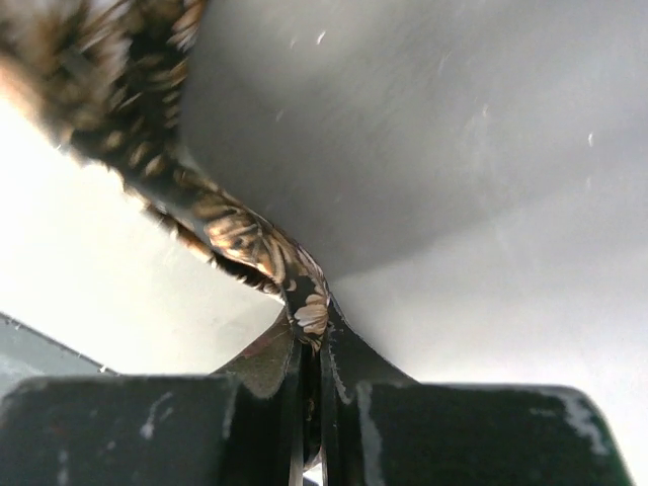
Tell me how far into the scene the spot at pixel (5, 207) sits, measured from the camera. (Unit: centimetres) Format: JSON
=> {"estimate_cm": 14.8}
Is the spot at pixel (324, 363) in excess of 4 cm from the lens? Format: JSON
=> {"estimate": true}
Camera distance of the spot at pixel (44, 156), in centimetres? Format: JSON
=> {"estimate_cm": 12.9}
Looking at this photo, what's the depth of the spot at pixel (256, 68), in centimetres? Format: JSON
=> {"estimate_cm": 10.2}
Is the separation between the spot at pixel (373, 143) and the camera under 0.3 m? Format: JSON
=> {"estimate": true}
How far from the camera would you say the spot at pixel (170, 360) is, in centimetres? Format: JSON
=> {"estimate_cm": 21.7}
